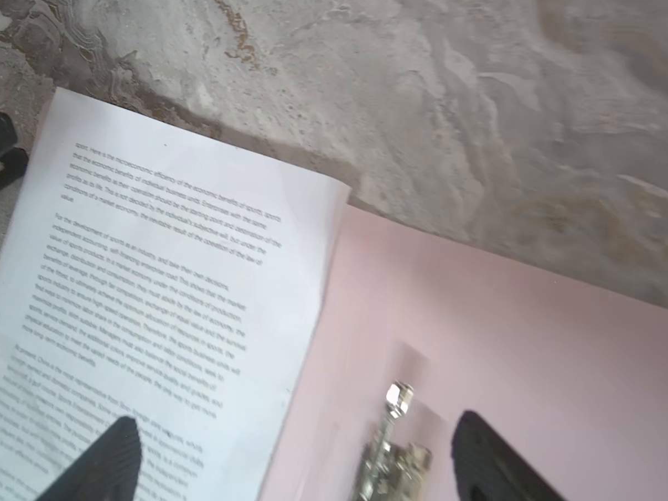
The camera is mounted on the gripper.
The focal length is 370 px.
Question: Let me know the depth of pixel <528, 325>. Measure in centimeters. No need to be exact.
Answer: In camera coordinates, pixel <528, 325> has a depth of 20 centimeters.

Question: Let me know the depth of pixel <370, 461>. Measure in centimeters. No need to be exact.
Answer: In camera coordinates, pixel <370, 461> has a depth of 20 centimeters.

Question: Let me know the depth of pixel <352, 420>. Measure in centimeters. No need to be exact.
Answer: In camera coordinates, pixel <352, 420> has a depth of 20 centimeters.

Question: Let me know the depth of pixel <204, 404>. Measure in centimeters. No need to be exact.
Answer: In camera coordinates, pixel <204, 404> has a depth of 21 centimeters.

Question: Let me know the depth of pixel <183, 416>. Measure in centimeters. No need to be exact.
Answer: In camera coordinates, pixel <183, 416> has a depth of 21 centimeters.

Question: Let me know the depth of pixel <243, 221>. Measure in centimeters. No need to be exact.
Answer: In camera coordinates, pixel <243, 221> has a depth of 22 centimeters.

